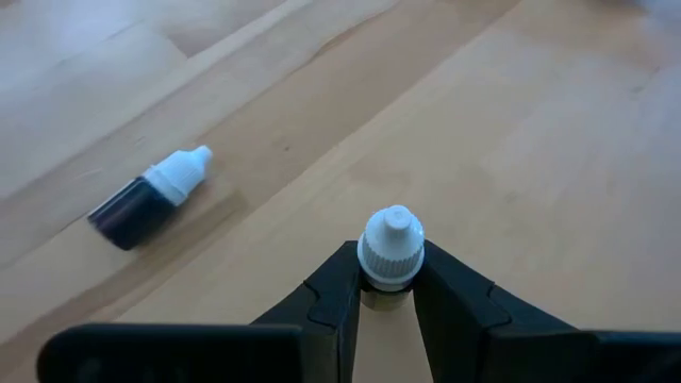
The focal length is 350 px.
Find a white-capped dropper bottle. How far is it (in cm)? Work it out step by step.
Pixel: (391, 247)
Endpoints: (358, 257), (422, 257)
Size in pixels = 422 − 358 = 64 px
Actual size ≈ 1.7 cm
Depth = focal length × actual size ÷ size in pixels = 350 × 1.7 ÷ 64 = 9.3 cm
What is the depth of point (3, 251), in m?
0.134
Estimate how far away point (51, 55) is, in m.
0.181
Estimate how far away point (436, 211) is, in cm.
13.7
